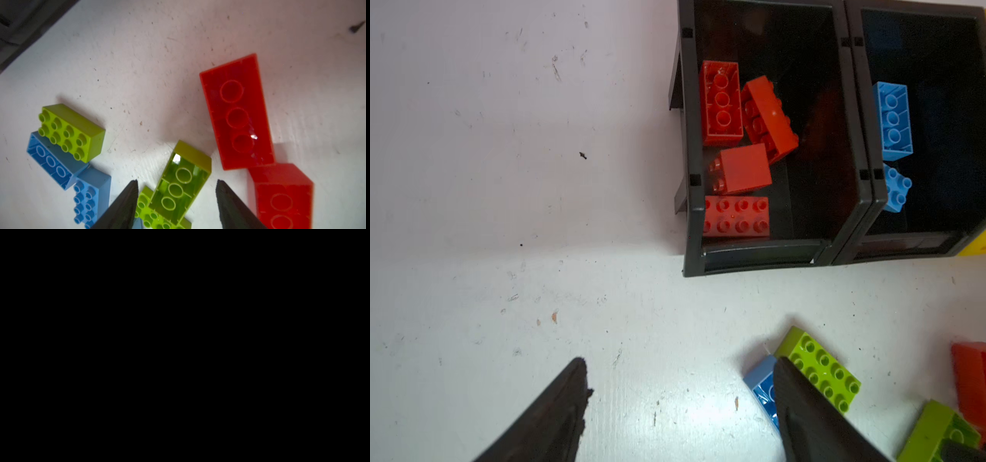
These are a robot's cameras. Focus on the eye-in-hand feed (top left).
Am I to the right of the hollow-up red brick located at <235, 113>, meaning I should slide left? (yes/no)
no
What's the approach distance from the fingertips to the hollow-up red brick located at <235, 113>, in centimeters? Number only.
1.0
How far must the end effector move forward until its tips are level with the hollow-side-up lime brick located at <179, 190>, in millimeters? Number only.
7
